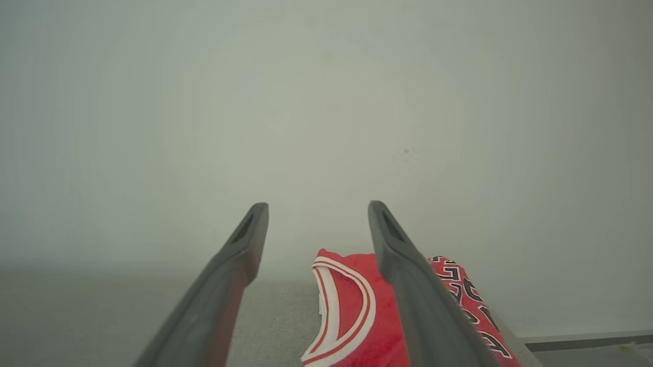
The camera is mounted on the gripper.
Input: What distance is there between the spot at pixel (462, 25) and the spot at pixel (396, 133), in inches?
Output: Approximately 8.8 inches.
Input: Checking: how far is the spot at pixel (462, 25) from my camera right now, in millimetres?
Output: Approximately 447 millimetres.
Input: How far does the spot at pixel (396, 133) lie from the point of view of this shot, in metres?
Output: Approximately 0.498 metres.
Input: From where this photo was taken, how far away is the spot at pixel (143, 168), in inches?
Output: Approximately 19.4 inches.
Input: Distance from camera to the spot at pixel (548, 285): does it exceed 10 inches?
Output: Yes.
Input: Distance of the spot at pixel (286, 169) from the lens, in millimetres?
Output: Approximately 508 millimetres.
